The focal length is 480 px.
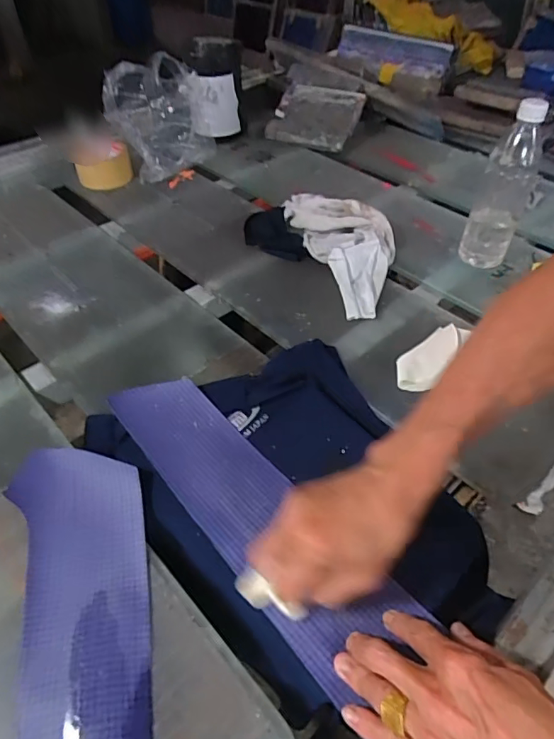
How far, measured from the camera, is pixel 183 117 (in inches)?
35.89

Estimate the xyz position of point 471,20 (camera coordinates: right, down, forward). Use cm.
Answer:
(44.5, -79.8, 110.7)

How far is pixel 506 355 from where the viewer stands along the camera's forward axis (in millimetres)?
340

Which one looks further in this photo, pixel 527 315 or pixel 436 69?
pixel 436 69

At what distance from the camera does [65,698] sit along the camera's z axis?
32.6cm

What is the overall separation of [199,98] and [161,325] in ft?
1.794

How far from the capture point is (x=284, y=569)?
0.324 m

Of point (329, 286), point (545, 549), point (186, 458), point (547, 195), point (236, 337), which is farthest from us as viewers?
point (545, 549)

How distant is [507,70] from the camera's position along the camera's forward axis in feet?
3.515

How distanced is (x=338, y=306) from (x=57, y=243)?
421 millimetres

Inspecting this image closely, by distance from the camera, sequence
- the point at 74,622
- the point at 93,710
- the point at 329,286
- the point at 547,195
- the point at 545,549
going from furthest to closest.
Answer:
the point at 545,549
the point at 547,195
the point at 329,286
the point at 74,622
the point at 93,710

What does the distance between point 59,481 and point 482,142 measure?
92.8 cm

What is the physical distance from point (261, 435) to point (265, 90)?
35.47 inches

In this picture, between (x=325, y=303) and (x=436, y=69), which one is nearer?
(x=325, y=303)

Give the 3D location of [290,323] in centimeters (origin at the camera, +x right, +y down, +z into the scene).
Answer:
(1.7, -5.7, 59.5)

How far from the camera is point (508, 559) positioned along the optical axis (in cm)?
114.9

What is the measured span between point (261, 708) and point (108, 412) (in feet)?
0.981

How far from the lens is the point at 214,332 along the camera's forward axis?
0.588 metres

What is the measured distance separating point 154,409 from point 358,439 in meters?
0.206

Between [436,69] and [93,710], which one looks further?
[436,69]

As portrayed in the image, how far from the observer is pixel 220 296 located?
0.633 m

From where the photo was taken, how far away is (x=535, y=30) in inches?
84.76

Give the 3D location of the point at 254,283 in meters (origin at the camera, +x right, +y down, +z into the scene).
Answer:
(-0.030, -0.114, 0.641)
